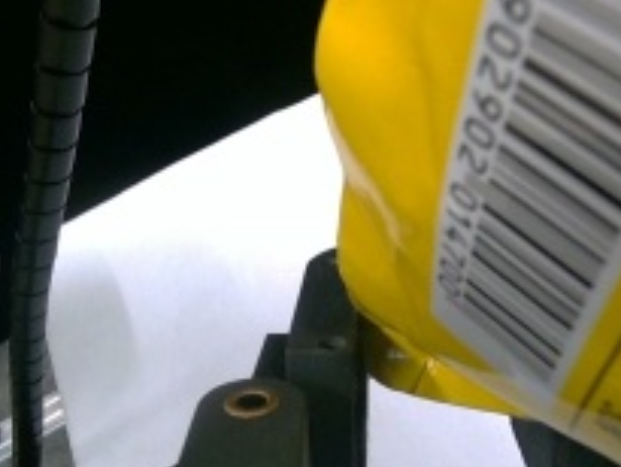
Prompt: Estimate how far from the lens the spot at pixel column 56, row 286 is. In meters, please. Roughly is fine. Answer in JSON.
Response: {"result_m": 0.39}

Prompt: What distance separates the spot at pixel column 237, row 368 from the camera? In meters, please. Roughly is fine. Answer in JSON.
Response: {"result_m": 0.30}

Prompt: How much more remote from the camera is the spot at pixel column 116, row 268 than the spot at pixel column 480, row 241? In meters, please. Roughly is fine. Answer in JSON.
Response: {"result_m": 0.32}

Prompt: what is distance between the spot at pixel column 56, row 286 and the spot at pixel column 480, row 241
In meters, please. Roughly is fine. Answer in JSON.
Response: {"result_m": 0.36}

